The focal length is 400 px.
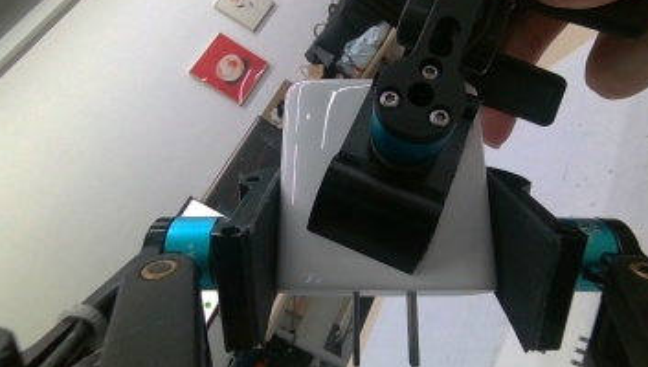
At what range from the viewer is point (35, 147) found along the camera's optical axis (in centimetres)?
305.9

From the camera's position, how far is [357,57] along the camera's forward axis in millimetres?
2378

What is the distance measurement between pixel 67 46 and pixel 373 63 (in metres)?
2.513

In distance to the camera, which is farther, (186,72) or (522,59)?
(186,72)

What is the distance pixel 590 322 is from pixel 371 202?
7.09 inches

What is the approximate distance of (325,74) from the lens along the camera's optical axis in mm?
3183

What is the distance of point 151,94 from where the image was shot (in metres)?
3.316

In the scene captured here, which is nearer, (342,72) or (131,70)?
(342,72)

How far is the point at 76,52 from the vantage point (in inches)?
128.38

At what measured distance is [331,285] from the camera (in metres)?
0.085

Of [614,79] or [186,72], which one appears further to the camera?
[186,72]

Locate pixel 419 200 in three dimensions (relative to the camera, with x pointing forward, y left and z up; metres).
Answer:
(0.085, -0.021, -0.004)

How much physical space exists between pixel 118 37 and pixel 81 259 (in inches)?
70.40

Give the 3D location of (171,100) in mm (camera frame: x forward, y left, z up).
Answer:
(3344, 1239, 682)

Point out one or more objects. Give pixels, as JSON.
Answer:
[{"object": "charger", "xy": [324, 158]}]

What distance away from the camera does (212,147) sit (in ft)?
10.947

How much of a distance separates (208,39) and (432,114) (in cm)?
379.4

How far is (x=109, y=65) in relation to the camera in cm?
329.1
